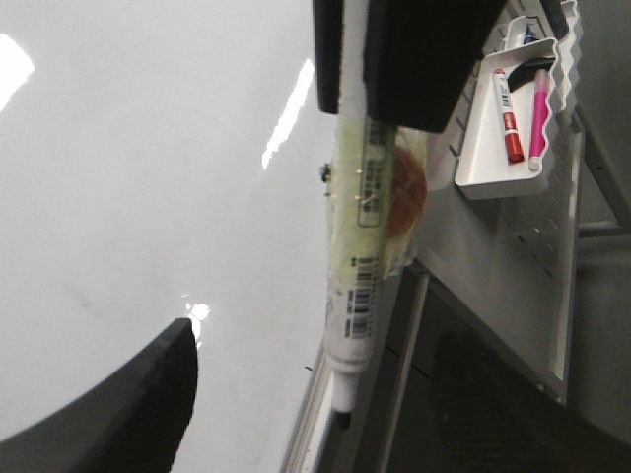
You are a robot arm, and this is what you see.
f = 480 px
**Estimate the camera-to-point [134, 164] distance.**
12.4 inches from the camera.

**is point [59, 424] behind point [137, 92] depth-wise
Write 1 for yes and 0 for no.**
0

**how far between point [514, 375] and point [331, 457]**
8.8 inches or so.

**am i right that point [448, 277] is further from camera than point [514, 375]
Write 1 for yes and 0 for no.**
1

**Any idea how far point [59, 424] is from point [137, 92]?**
Around 11.9 inches, point to point.

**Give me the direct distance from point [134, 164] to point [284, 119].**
About 4.3 inches apart.

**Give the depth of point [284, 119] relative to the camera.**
About 14.1 inches.

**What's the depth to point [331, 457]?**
Looks like 11.1 inches.

